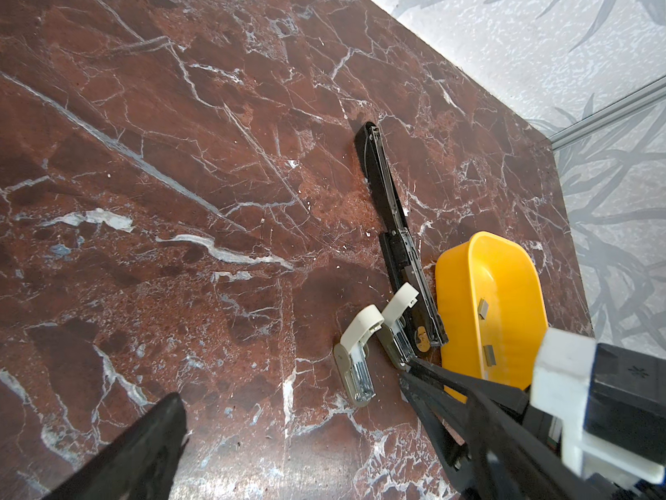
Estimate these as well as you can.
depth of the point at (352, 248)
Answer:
around 342 mm
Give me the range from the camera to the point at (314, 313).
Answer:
around 296 mm
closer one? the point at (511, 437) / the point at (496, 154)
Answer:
the point at (511, 437)
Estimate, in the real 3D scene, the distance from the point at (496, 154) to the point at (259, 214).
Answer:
around 546 mm
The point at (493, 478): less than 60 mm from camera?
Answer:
no
